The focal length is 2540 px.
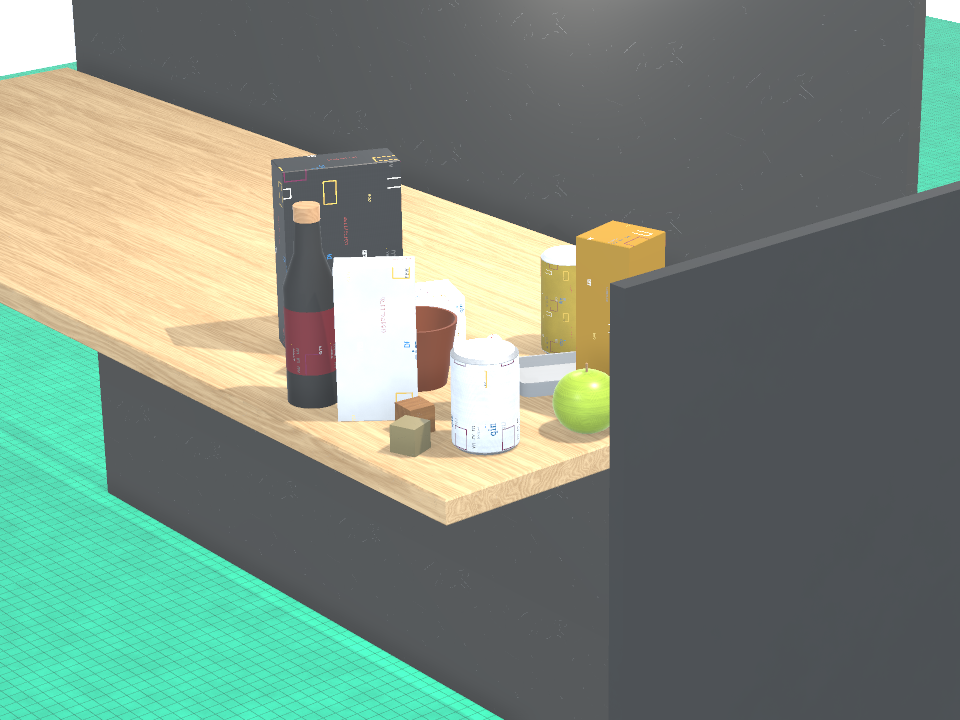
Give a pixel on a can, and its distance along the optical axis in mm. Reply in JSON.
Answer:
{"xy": [485, 396], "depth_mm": 2702}

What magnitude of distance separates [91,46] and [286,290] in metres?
1.629

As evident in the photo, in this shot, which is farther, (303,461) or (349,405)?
(303,461)

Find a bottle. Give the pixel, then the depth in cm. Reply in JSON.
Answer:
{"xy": [309, 315], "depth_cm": 282.4}

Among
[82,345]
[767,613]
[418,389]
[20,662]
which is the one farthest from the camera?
[82,345]

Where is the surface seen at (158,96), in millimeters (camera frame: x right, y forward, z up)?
(-531, 4194, 435)

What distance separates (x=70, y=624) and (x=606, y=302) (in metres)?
1.676

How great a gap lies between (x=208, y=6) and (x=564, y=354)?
1289mm

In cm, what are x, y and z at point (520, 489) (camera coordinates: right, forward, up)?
(4.3, 268.6, -13.7)

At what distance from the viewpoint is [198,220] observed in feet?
11.580

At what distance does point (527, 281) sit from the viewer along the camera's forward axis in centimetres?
326.5

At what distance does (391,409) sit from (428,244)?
629 millimetres

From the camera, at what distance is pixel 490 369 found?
8.830 ft

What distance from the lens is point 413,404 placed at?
2785 mm

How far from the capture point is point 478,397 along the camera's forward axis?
8.867 ft

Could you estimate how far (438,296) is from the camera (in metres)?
2.970

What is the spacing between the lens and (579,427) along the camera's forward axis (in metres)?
2.757

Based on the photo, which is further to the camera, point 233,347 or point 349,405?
point 233,347

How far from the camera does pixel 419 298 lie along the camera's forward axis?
2964 mm
